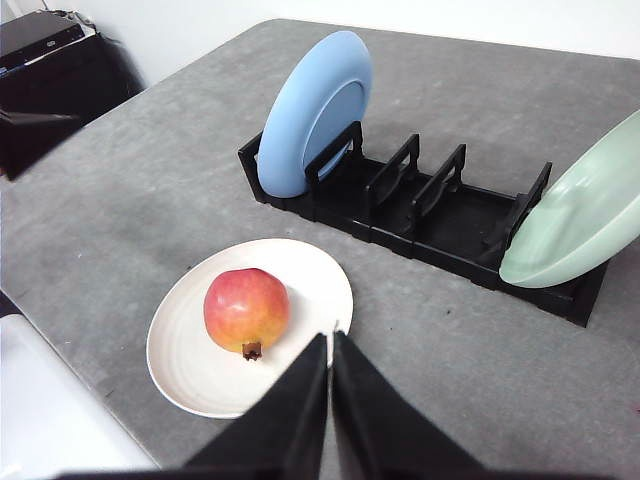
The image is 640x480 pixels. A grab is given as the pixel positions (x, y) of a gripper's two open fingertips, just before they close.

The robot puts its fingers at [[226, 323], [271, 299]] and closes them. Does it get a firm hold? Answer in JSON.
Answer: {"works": false, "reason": "too_narrow"}

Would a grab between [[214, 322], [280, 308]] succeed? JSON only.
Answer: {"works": false, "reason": "too_narrow"}

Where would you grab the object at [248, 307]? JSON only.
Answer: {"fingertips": [[203, 336], [291, 287]]}

